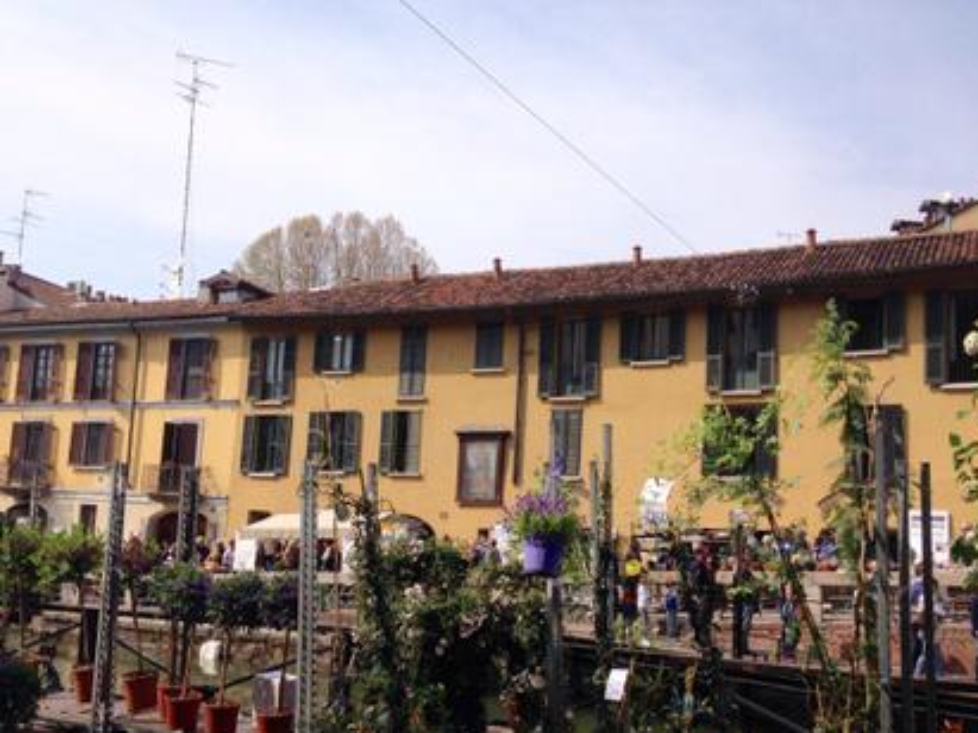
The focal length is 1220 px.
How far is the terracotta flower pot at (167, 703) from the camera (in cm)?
1028.9
